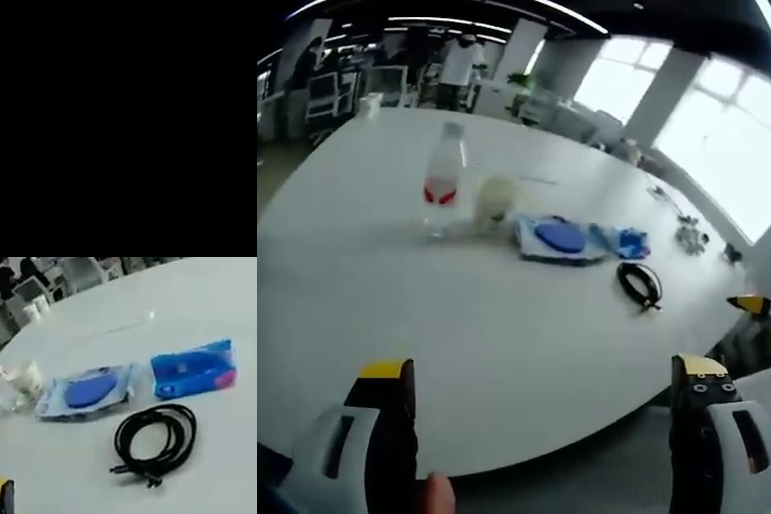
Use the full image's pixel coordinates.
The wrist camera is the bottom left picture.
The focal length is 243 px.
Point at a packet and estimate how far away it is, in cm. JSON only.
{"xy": [194, 368], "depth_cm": 37.2}
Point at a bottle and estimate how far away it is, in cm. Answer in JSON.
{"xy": [1, 385], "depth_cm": 47.2}
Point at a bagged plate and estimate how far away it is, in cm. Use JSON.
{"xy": [84, 391], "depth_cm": 43.5}
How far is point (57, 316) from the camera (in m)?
1.00
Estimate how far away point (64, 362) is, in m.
0.59
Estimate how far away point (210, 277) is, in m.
0.72
